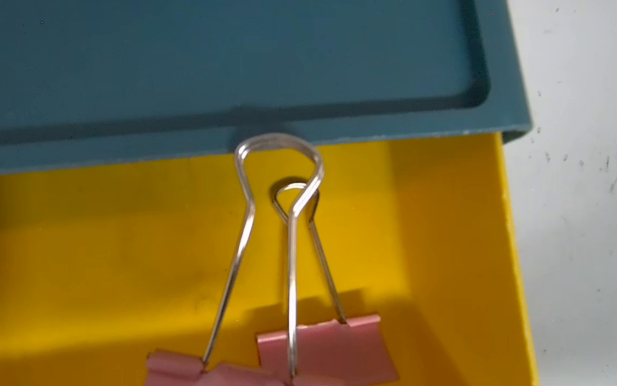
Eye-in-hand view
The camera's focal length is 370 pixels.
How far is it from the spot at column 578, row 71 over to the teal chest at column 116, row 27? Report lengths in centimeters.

approx. 45.8 centimetres

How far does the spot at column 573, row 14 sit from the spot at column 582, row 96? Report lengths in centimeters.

approx. 8.0 centimetres

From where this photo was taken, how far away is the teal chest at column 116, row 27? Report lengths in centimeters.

approx. 8.6 centimetres

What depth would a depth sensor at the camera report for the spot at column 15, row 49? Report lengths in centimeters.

approx. 7.8 centimetres

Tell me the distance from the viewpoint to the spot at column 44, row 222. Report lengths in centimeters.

approx. 12.9 centimetres

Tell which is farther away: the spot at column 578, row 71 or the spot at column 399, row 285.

the spot at column 578, row 71

